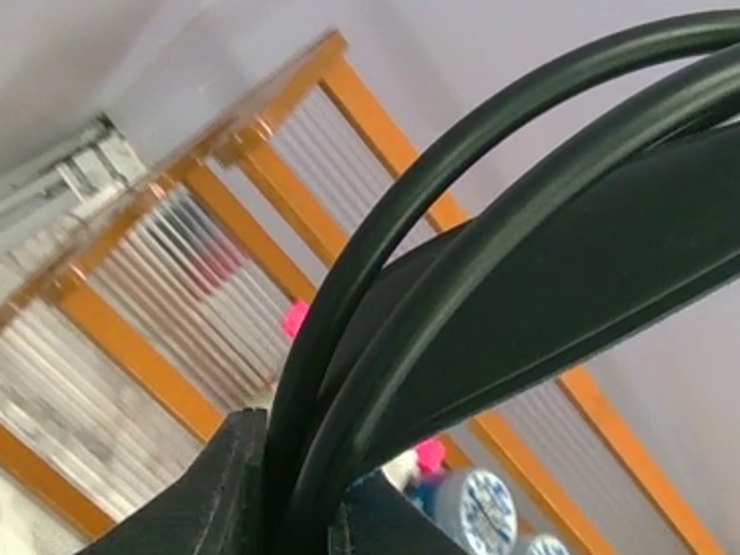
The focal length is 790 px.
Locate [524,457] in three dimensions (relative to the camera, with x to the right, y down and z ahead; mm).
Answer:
(86, 101, 436)

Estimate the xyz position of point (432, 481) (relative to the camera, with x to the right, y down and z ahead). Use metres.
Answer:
(0.041, 0.136, 0.517)

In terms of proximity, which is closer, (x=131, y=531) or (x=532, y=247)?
(x=131, y=531)

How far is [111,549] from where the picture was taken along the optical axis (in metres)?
0.078

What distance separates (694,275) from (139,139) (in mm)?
614

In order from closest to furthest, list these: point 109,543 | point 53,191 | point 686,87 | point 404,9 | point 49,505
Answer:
point 109,543
point 686,87
point 404,9
point 49,505
point 53,191

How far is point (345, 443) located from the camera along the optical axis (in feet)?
0.311

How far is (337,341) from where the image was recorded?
0.112m

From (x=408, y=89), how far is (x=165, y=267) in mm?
258

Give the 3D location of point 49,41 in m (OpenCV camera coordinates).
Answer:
(-0.158, -0.116, 0.385)

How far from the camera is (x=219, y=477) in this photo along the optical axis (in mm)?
102

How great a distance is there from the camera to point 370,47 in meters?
0.516

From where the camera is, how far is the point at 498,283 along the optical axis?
112 mm

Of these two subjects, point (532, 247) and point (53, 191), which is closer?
point (532, 247)

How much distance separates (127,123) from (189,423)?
0.316 meters

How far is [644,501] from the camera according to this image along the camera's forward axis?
54.2cm

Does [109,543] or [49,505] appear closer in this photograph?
[109,543]

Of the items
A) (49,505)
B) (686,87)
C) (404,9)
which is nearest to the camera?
(686,87)

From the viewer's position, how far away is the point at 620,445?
517 mm

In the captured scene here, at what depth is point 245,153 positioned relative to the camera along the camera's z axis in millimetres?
354

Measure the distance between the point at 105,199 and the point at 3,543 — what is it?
0.283m

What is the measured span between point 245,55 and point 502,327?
1.657 ft

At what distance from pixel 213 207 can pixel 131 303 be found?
15.5cm
